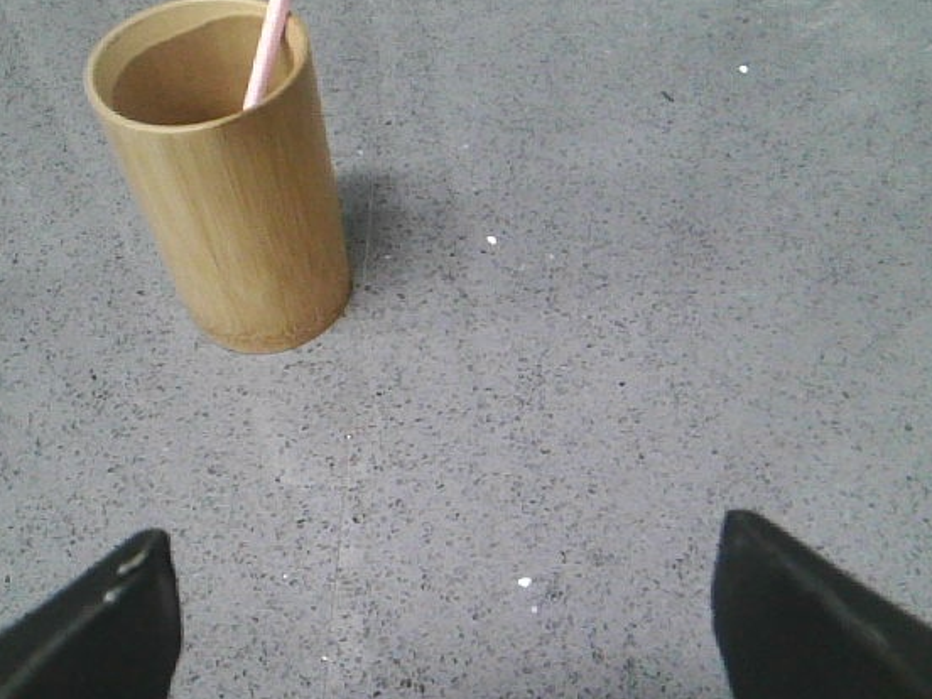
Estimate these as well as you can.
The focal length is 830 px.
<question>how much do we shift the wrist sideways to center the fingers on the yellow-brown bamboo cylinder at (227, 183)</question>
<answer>8.1 cm to the left</answer>
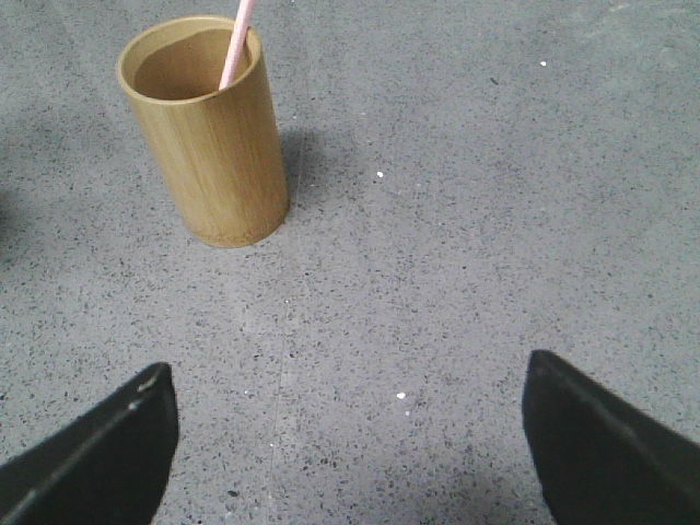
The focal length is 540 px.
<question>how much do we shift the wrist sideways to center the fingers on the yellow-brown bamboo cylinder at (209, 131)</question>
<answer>7.9 cm to the left</answer>
